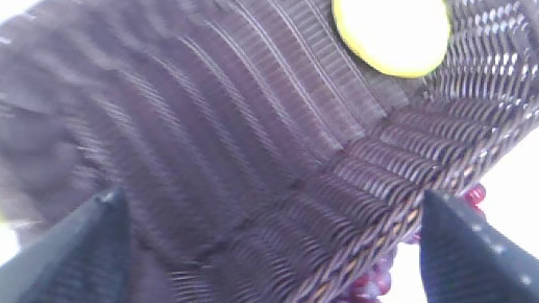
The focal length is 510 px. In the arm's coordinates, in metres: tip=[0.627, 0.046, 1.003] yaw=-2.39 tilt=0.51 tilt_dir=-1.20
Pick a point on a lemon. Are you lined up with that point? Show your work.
Lemon: pixel (390, 6)
Going straight down, the gripper lands at: (194, 168)
Offset right in the image ≈ 0.141 m
Offset up in the image ≈ 0.122 m
Image right, in the arm's axes = (cos(yaw), sin(yaw)) = (cos(-2.39), sin(-2.39)) = (-0.731, -0.683)
Image up, in the arm's axes = (-sin(yaw), cos(yaw)) = (0.683, -0.731)
Move = offset right × image right + offset up × image up = 0.141 × (-0.731, -0.683) + 0.122 × (0.683, -0.731) = (-0.020, -0.185) m
Target = tip + move = (0.627, 0.046) + (-0.020, -0.185) = (0.607, -0.139) m
Length of the move = √((-0.020)² + (-0.185)²) = 0.186 m
Lined up (within 0.02 m)? 0.186 ≥ 0.02, so no
